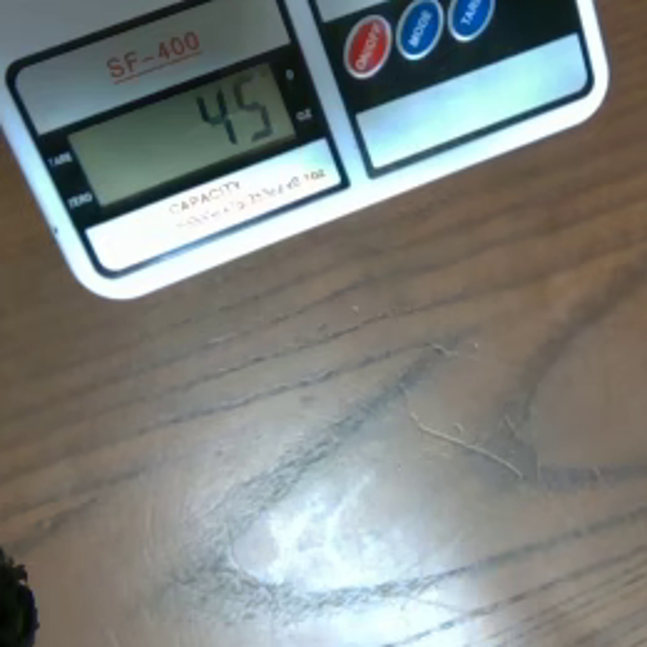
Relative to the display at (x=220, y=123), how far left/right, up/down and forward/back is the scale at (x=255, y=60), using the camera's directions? right 0.009 metres, then up 0.015 metres, then back 0.002 metres
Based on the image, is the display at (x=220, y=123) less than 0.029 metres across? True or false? true
